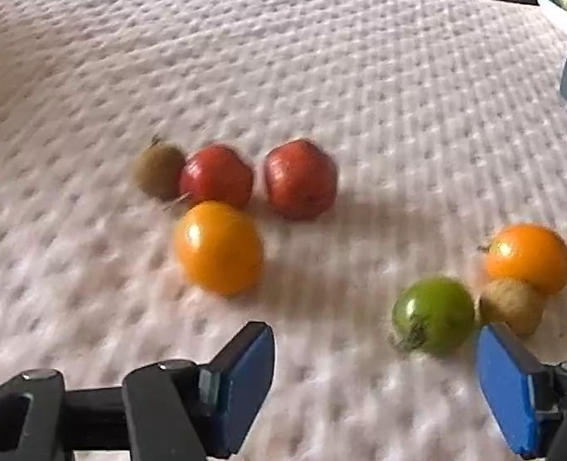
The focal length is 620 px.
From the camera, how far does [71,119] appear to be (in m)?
0.336

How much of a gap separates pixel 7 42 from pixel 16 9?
0.078 m

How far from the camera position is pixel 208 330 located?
0.226m

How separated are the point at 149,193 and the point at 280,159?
63 mm

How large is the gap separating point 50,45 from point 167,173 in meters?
0.208

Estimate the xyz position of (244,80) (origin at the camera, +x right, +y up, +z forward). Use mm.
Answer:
(-26, 95, 386)

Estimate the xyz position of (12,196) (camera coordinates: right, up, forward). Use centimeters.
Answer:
(-13.2, 1.5, 27.8)

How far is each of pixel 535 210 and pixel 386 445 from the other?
162 mm

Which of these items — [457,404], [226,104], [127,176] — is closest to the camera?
[457,404]

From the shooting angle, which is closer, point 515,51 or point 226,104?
point 226,104

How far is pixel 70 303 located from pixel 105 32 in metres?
0.270

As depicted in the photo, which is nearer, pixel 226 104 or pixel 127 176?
pixel 127 176

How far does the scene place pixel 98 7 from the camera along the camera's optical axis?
47.3 cm

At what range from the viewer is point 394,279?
0.829 ft

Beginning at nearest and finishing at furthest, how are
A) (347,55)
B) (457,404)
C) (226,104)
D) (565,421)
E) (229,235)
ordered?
(565,421)
(457,404)
(229,235)
(226,104)
(347,55)

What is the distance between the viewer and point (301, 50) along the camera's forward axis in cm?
42.7

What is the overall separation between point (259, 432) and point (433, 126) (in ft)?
0.744

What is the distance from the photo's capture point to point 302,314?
0.235 metres

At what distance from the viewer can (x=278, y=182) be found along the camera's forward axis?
267 millimetres

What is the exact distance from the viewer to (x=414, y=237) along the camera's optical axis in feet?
0.900

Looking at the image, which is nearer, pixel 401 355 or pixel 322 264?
pixel 401 355

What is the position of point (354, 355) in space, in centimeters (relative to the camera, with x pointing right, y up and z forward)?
(2.5, -4.5, 22.0)

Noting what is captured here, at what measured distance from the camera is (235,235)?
0.229m
